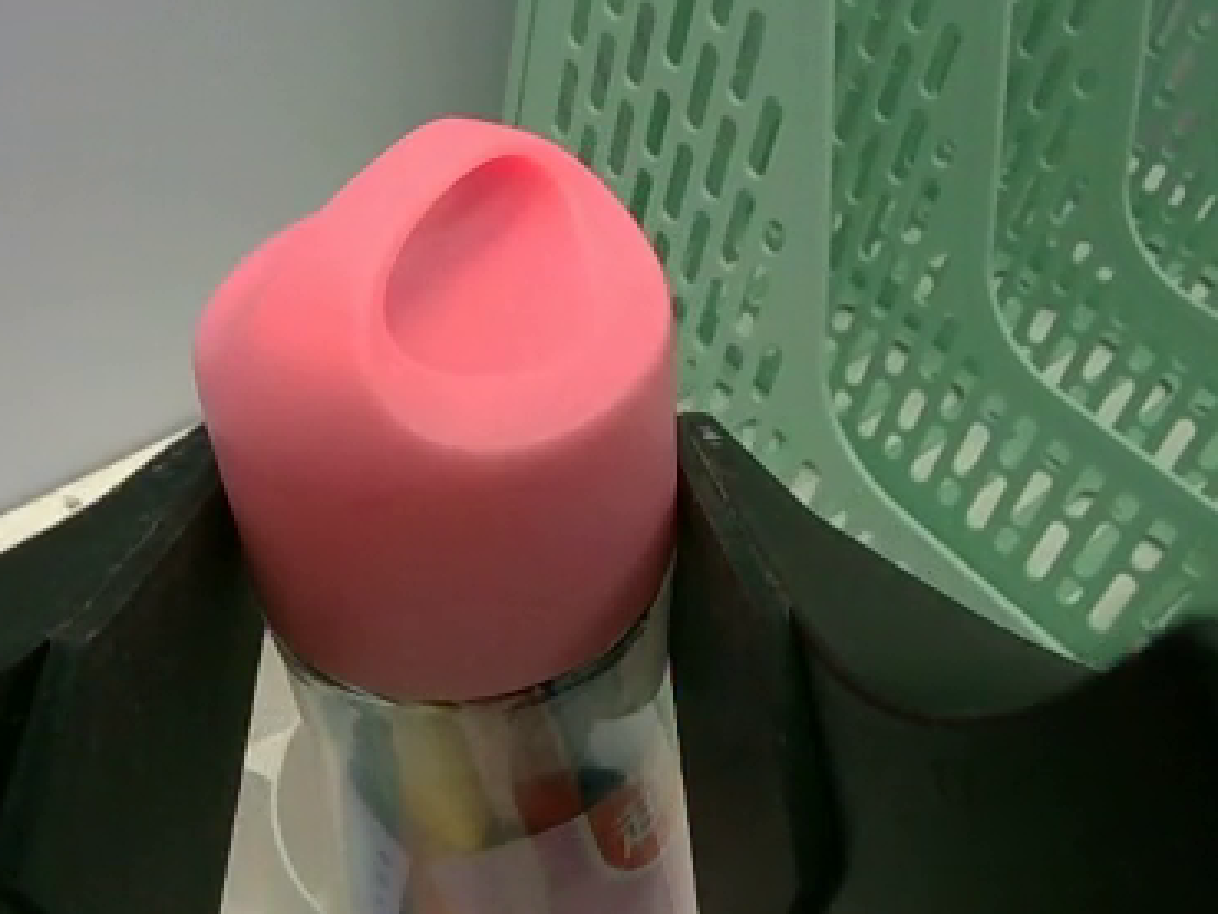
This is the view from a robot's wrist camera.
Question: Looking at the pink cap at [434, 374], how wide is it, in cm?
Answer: 4.0

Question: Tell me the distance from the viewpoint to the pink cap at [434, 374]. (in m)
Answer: 0.100

